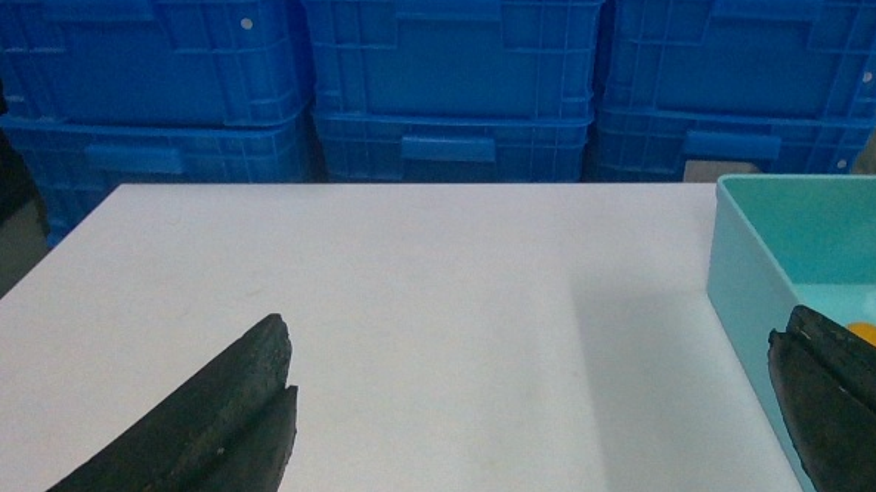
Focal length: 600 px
How far are you from the blue box seen at [737, 263]? Measure from the fingertips. (in centimeters) No need to be exact. -> 36 cm.
